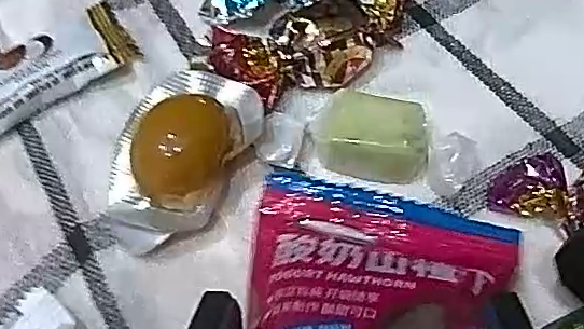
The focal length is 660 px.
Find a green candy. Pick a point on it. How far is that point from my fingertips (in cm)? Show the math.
Where the fingertips would meet: at (357, 314), depth ≈ 13.1 cm
Green candy: at (372, 136), depth ≈ 15.3 cm
Ahead = object depth - fingertip depth = 15.3 - 13.1 = 2.2 cm
Right of the fingertips ≈ 0.3 cm
Down from the fingertips ≈ -3.6 cm
Straight-line distance = √(ahead² + right² + down²) = √(2.2² + 0.3² + (-3.6)²) = 4.2 cm
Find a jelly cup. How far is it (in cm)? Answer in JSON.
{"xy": [179, 151], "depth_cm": 14.1}
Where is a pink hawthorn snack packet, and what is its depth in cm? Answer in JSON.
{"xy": [377, 314], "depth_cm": 11.8}
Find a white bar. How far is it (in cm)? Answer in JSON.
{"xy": [33, 78], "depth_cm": 15.4}
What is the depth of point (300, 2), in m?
0.170
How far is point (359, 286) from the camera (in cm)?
12.2
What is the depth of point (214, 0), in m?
0.175
